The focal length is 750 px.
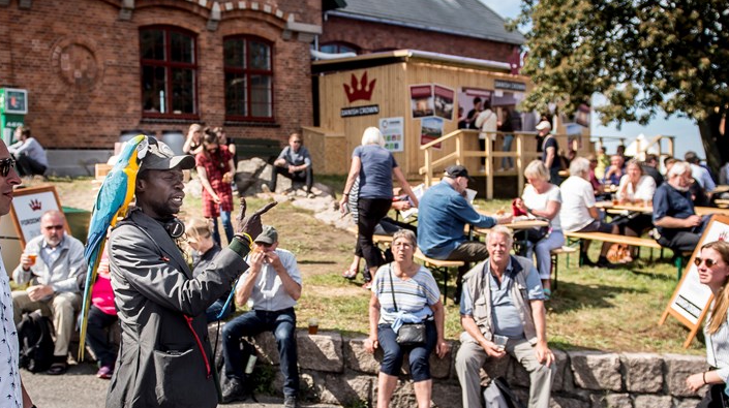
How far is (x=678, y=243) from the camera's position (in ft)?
27.7

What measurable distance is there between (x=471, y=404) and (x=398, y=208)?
4.28 m

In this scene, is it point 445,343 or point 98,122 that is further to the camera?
point 98,122

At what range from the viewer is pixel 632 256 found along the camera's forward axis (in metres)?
10.2

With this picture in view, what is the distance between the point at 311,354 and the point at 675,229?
16.0ft

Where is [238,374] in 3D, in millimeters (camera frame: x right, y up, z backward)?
(-1021, -1383, -6035)

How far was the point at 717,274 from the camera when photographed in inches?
181

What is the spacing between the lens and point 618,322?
713cm

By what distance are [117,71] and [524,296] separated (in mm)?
13767

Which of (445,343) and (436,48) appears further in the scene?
(436,48)

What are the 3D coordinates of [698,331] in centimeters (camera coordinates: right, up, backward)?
(307, -117, -679)

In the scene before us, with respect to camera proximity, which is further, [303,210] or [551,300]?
[303,210]

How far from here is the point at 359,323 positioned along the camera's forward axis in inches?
269

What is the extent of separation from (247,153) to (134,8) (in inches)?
162

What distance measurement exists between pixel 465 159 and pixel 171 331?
16.3 metres

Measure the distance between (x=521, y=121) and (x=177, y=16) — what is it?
10.7 metres

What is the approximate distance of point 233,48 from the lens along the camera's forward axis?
1917 centimetres

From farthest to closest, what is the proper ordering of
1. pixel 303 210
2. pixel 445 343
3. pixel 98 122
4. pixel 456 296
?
pixel 98 122 → pixel 303 210 → pixel 456 296 → pixel 445 343

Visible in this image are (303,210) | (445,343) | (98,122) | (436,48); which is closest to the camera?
(445,343)

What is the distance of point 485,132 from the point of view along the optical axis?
1798cm

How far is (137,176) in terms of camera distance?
3.05 meters

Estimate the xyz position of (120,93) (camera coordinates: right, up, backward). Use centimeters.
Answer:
(-552, 250, -1722)

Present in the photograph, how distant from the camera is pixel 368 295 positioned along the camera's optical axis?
26.0ft
